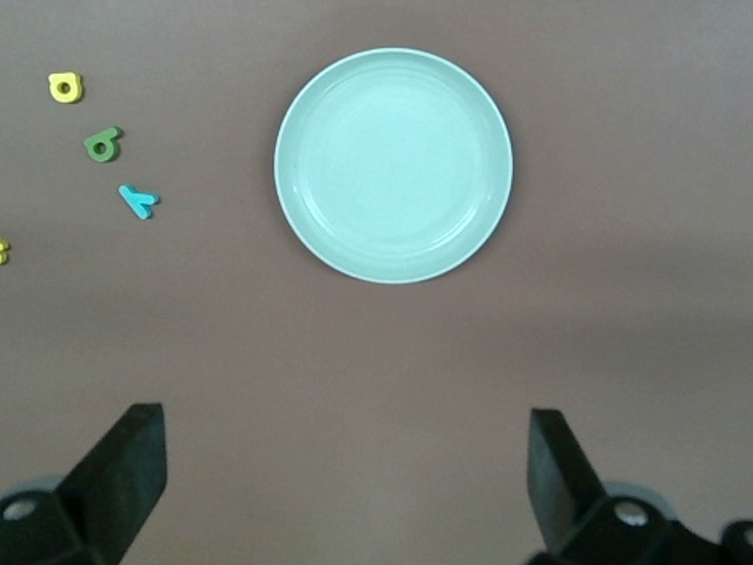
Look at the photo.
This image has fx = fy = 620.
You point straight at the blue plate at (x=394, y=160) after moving 1.6cm right and 4.7cm up.
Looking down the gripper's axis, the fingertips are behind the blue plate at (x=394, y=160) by 38.0cm.
